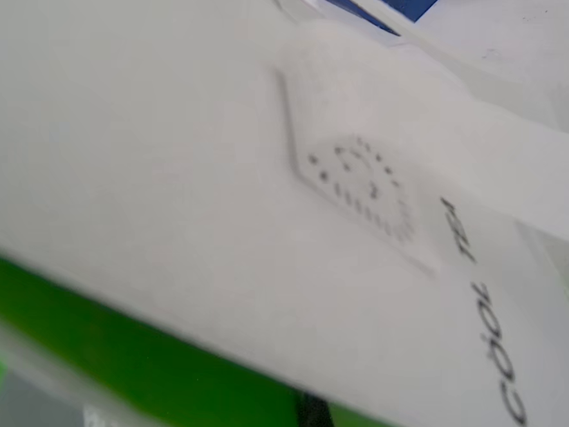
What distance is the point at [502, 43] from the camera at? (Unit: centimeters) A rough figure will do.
Approximately 34 cm.
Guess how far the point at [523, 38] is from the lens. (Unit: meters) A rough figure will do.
The camera is 0.33 m from the point at [523, 38].
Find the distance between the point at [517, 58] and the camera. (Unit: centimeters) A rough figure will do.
Depth: 32 cm.
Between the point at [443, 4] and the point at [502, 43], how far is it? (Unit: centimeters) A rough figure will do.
roughly 9 cm
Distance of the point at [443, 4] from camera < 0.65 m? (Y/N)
Y
